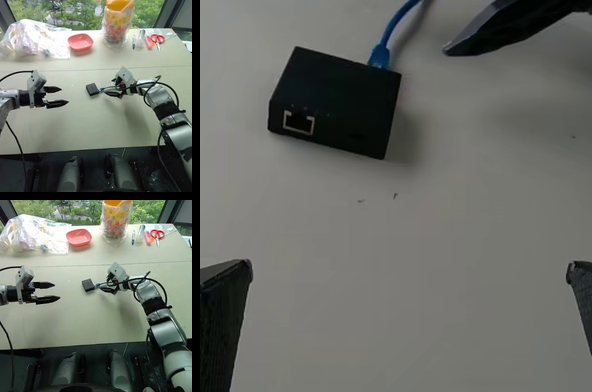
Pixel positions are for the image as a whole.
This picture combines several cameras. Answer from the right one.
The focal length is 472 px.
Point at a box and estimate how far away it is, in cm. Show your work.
Location: (337, 100)
Endpoints: (275, 87), (392, 117)
Apparent size = sqrt((392 - 275)^2 + (117 - 87)^2) = 121 px
True size: about 5.7 cm
Depth = focal length * true size / apparent size = 472 * 5.7 / 121 = 22.2 cm
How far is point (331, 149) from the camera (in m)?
0.232
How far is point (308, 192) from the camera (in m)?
0.215
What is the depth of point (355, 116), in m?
0.221
